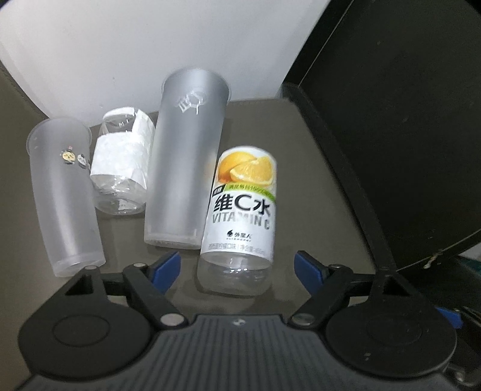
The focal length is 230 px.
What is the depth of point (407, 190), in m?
0.208
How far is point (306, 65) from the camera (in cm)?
32.5
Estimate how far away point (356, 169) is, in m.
0.281
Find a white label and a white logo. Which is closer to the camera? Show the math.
White label: pixel (241, 216), depth ≈ 17.4 cm
White logo: pixel (196, 98), depth ≈ 20.8 cm
Compare the depths: 17.4 < 20.8
Answer: white label
